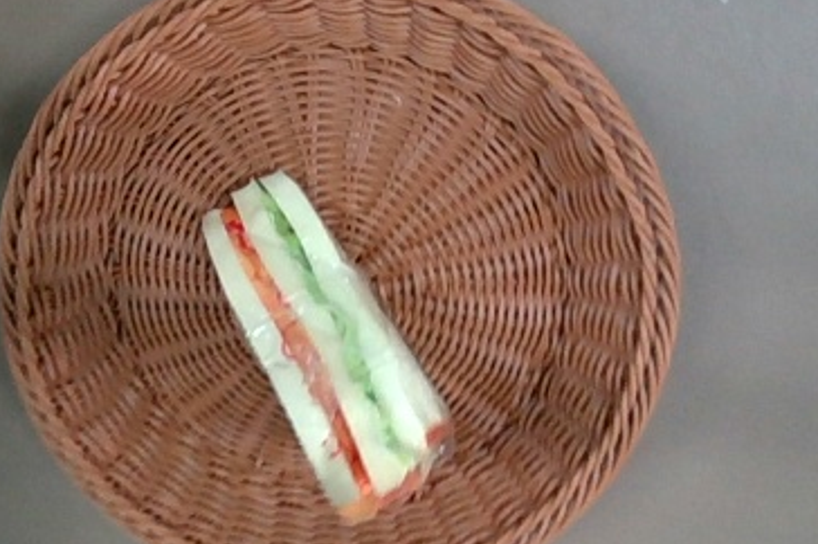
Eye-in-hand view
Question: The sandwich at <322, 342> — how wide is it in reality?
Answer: Something like 5.3 cm.

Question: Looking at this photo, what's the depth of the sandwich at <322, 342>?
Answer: It's about 34.0 cm away.

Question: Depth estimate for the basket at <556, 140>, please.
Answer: The depth is 37.1 cm.

